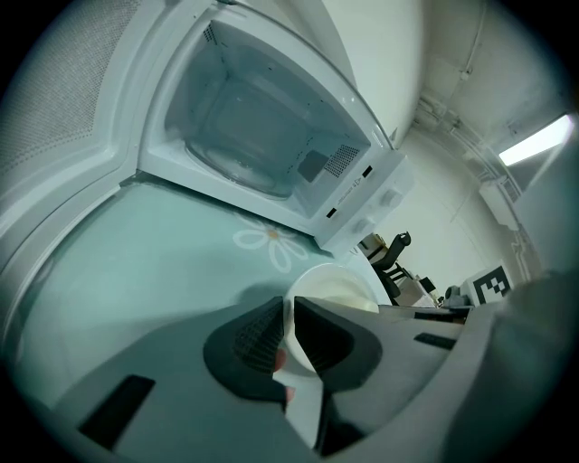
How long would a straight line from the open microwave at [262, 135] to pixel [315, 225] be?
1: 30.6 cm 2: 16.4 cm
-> 1: 30.6 cm
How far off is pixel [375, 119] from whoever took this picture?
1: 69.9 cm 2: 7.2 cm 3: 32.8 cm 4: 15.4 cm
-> 4: 15.4 cm
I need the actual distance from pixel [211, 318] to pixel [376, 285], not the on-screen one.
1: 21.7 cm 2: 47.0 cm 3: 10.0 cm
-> 2: 47.0 cm
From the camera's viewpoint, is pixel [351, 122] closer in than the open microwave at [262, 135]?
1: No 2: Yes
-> 2: Yes
